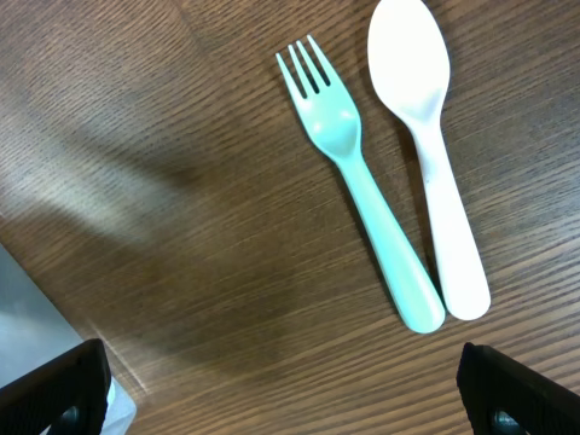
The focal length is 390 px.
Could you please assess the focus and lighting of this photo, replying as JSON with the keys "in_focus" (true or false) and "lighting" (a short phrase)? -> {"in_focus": true, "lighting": "adequate, with soft shadows"}
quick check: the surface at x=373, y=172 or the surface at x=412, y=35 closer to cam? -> The surface at x=412, y=35.
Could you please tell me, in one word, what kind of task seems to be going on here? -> Manipulation
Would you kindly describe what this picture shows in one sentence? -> A teal fork and a white spoon lie side by side on a dark wood-grain surface, with a grey object at the left edge and two black gripper tips at the bottom.
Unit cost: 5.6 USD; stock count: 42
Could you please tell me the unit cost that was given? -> 5.6 USD
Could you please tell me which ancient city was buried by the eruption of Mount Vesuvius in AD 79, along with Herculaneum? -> Pompeii
